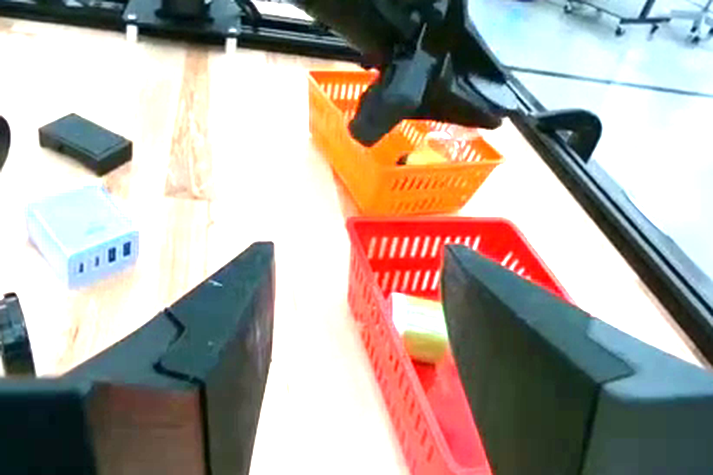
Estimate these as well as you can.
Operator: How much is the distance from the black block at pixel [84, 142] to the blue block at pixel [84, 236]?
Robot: 0.117 meters.
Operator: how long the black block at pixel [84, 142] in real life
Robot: 0.066 meters.
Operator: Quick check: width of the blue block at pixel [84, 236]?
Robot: 0.053 meters.
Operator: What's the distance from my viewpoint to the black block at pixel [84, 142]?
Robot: 0.410 meters.
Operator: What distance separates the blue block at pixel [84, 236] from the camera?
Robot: 0.315 meters.
